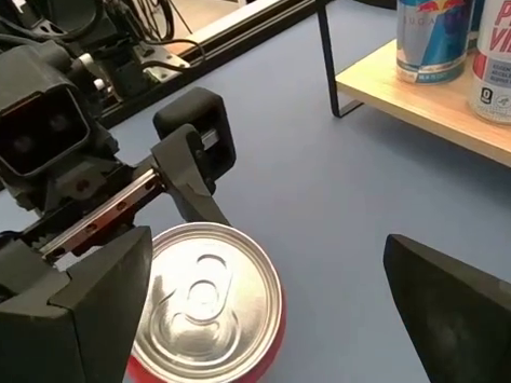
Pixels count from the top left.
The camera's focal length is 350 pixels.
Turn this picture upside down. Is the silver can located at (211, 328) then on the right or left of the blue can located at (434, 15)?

Right.

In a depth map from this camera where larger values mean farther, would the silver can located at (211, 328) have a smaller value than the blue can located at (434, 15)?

Yes.

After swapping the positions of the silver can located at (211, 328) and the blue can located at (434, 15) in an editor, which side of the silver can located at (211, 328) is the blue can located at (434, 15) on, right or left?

Left.

